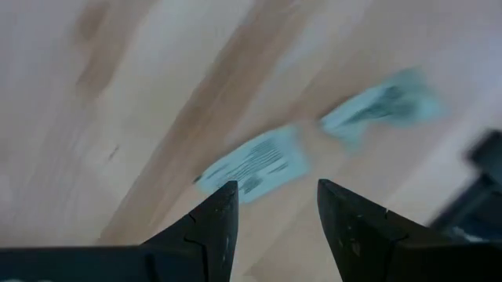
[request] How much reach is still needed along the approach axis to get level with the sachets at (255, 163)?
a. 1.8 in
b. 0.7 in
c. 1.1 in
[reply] a. 1.8 in
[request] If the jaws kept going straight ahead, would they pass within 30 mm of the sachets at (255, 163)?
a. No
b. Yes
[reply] b. Yes
